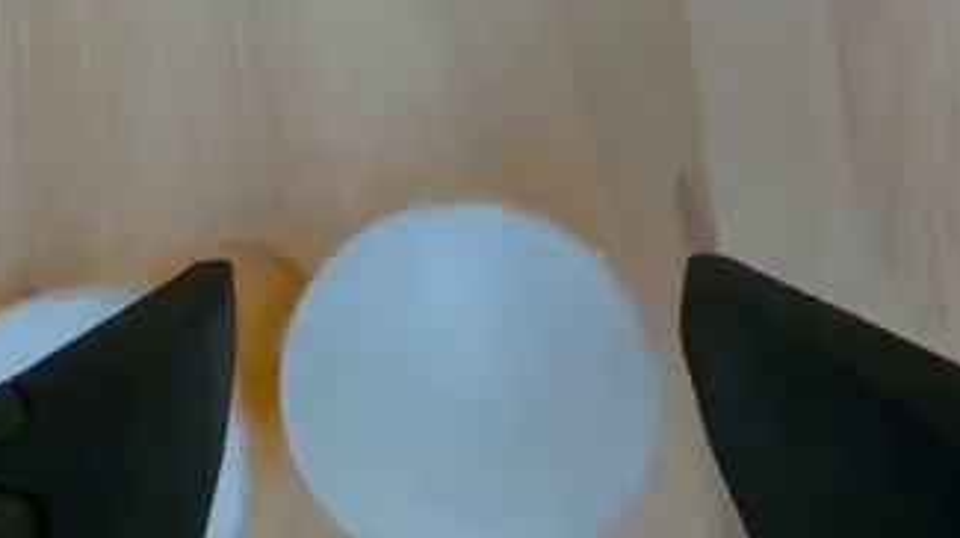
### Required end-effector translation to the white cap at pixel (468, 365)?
0.1 centimeters to the right, 0.8 centimeters down and 0.0 centimeters back

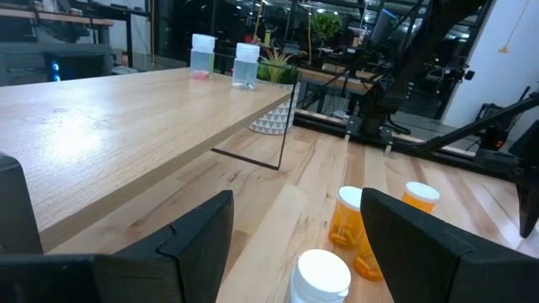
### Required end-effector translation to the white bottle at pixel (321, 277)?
2.3 centimeters to the right, 8.7 centimeters down and 5.0 centimeters forward

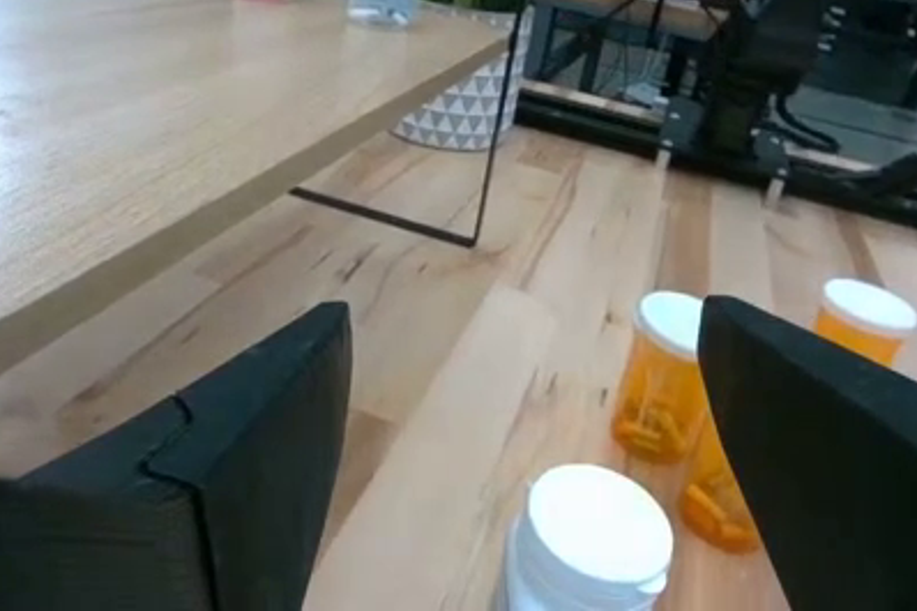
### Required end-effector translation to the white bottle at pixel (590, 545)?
2.3 centimeters to the right, 8.7 centimeters down and 4.9 centimeters forward

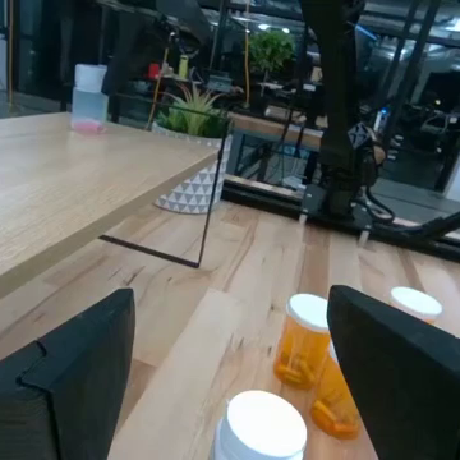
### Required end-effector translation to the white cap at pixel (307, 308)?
8.1 centimeters to the right, 11.3 centimeters down and 19.6 centimeters forward

